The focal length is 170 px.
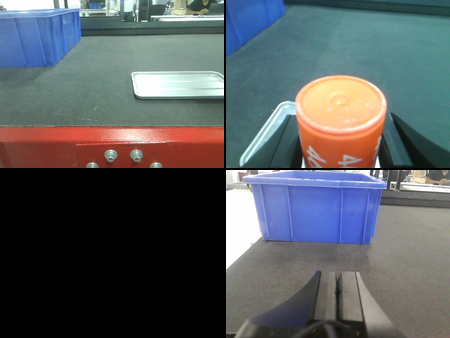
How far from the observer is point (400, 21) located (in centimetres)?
76.0

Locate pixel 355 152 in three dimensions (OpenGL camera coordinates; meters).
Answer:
(0.007, -0.029, -0.070)

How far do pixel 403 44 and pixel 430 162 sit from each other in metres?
0.59

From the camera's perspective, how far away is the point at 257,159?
0.220 ft

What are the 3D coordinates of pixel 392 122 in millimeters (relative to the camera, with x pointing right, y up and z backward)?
(27, -22, -88)

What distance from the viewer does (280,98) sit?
39.1cm

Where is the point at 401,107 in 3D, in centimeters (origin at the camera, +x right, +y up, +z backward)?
(13.5, -6.2, -37.3)

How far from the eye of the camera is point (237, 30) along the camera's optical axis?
541mm

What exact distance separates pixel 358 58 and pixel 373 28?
24.0 cm

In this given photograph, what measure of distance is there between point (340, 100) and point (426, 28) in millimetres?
746

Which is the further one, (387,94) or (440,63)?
(440,63)

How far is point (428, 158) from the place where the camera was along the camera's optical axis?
0.197 feet

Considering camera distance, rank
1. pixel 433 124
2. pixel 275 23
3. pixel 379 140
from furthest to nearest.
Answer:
pixel 275 23, pixel 433 124, pixel 379 140

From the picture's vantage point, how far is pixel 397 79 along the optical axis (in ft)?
1.47

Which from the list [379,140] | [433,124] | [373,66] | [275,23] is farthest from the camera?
[275,23]

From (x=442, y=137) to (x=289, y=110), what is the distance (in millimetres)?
296

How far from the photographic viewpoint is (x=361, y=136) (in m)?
0.07

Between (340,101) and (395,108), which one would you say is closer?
(340,101)

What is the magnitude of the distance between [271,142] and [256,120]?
30.2 cm

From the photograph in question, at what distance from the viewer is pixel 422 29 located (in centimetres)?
69.0

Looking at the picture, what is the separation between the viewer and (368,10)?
2.873ft

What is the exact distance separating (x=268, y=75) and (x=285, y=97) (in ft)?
0.35

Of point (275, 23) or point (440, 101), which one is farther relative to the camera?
point (275, 23)
